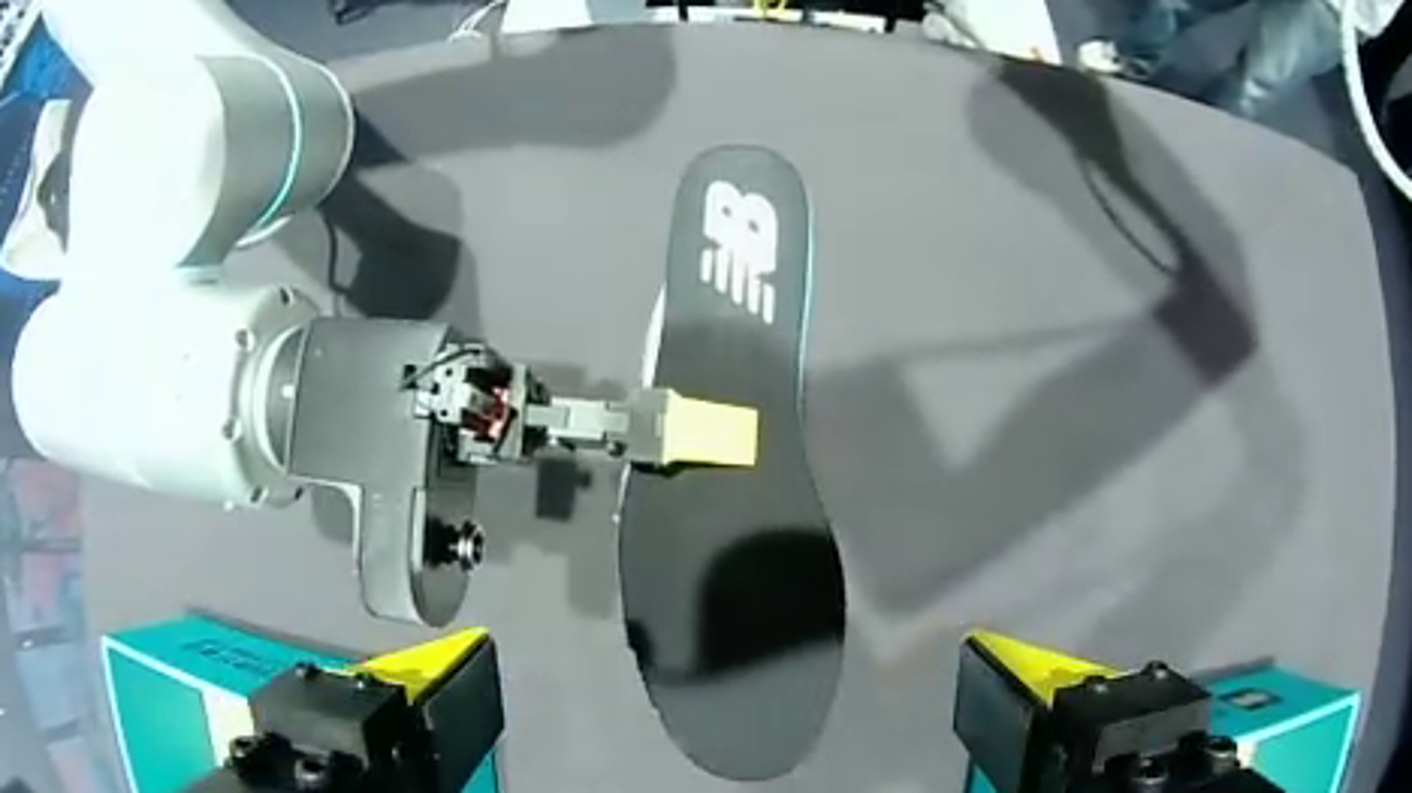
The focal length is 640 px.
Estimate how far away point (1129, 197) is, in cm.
52.1
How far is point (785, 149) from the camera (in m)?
0.512
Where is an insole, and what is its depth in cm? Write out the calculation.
Position in the image: (737, 477)
Endpoints: (632, 462), (810, 462)
Apparent span = 810 − 632 = 178 px
True span ≈ 6.8 cm
Depth = focal length × true span / apparent span = 640 × 6.8 / 178 = 24.4 cm
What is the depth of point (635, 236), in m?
0.501
